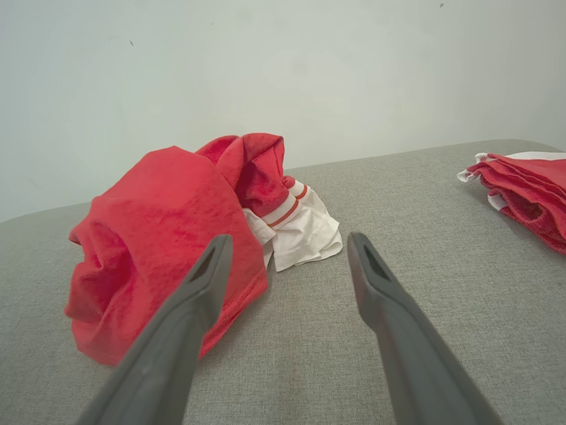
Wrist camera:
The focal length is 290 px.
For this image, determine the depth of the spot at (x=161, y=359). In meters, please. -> 0.06 m.
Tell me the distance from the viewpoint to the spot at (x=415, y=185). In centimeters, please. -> 33 cm.
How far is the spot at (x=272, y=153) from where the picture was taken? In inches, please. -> 9 in.
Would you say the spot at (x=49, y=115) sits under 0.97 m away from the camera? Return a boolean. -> True
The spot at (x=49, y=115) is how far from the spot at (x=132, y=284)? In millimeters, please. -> 681 mm.
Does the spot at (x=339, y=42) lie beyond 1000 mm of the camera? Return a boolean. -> False
